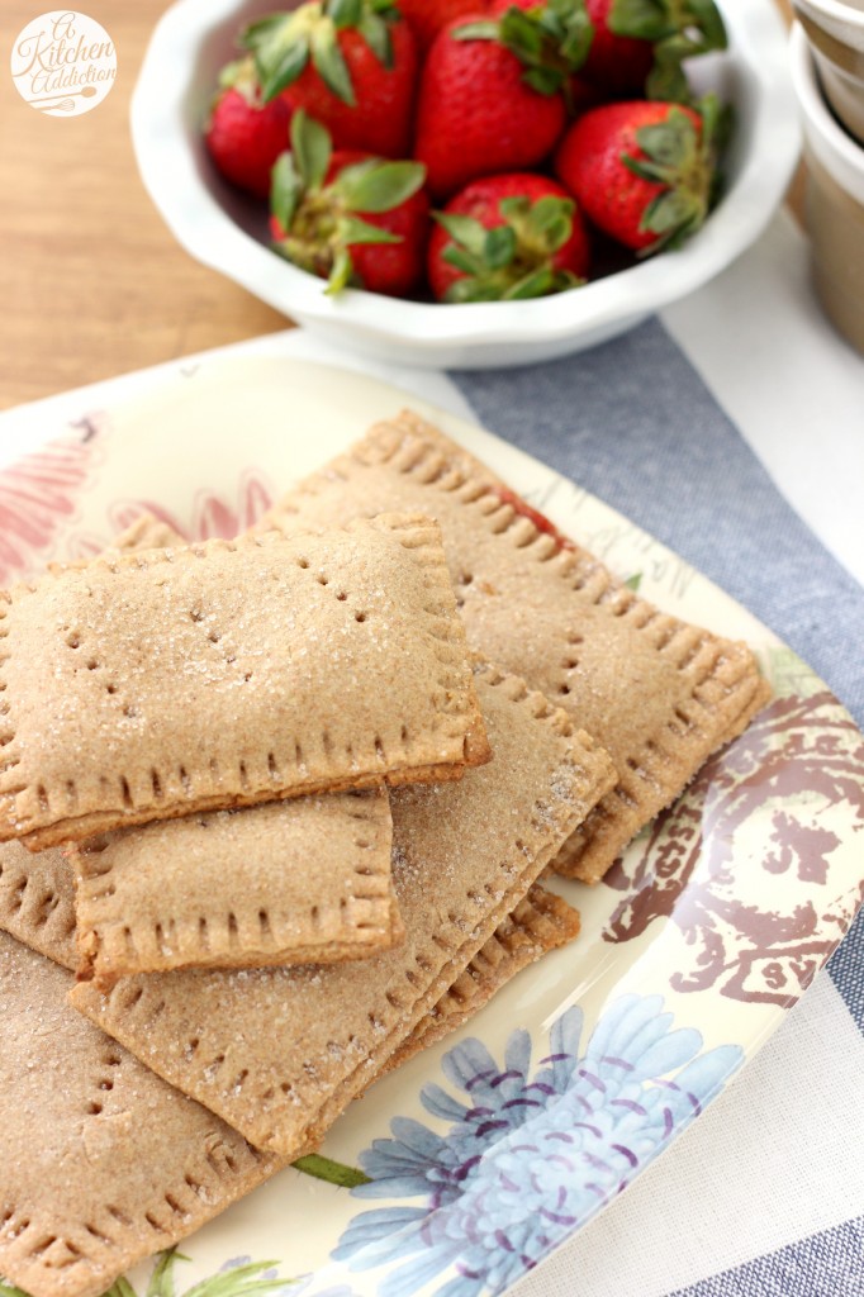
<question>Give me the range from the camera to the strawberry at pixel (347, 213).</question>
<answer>43.8 cm</answer>
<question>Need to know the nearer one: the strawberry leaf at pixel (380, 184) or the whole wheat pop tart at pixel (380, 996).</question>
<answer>The whole wheat pop tart</answer>
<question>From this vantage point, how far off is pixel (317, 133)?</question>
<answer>43.3 cm</answer>
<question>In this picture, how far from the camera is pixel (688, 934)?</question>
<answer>37.6 cm</answer>
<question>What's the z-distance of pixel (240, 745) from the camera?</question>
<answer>35.2 cm</answer>
